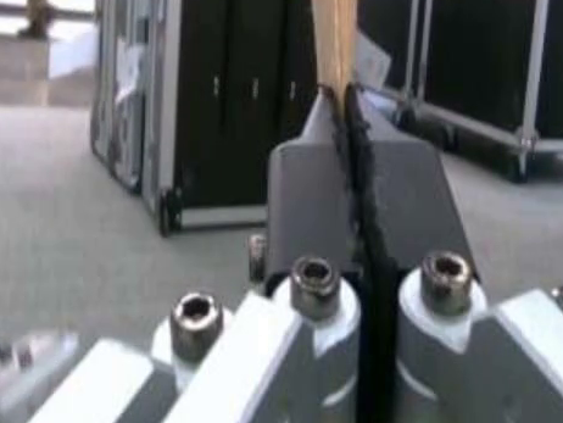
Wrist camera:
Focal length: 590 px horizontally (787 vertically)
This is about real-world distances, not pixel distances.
distance from the point at column 551, row 66 to the point at column 240, row 216 is roughly 1.40 m
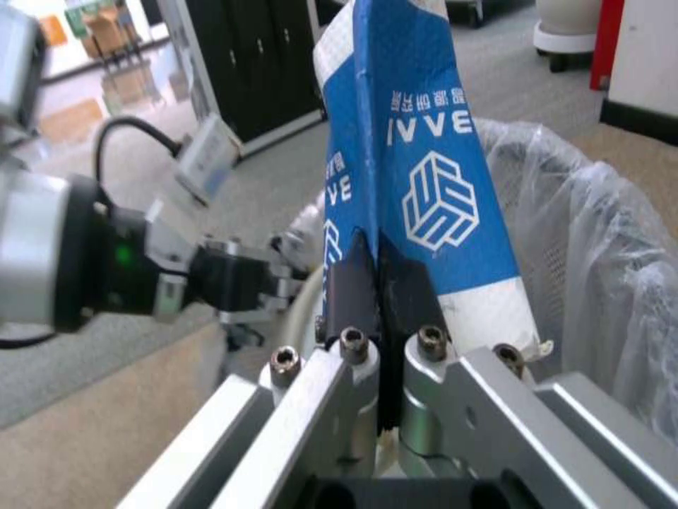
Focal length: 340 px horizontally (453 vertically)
distance from the point at column 126, row 294 to the point at column 71, row 213 is roughly 0.04 m
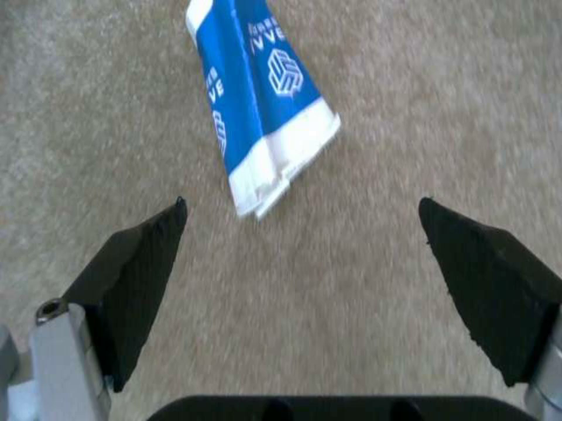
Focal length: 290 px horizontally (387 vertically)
distance from the point at column 45, row 185 to the point at column 27, row 310 is roughly 0.06 m
